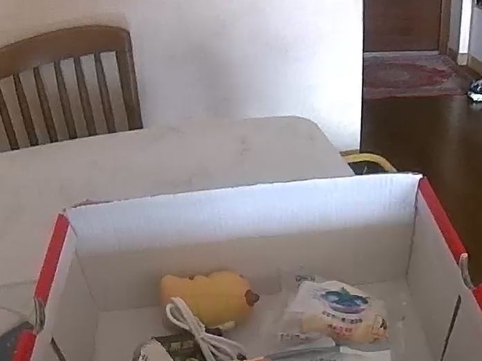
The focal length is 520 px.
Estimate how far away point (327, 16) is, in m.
1.235
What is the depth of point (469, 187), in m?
1.882
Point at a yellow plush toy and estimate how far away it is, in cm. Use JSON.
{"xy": [221, 298], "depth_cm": 38.9}
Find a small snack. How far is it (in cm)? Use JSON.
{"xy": [337, 310], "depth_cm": 35.4}
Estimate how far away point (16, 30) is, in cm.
114.1
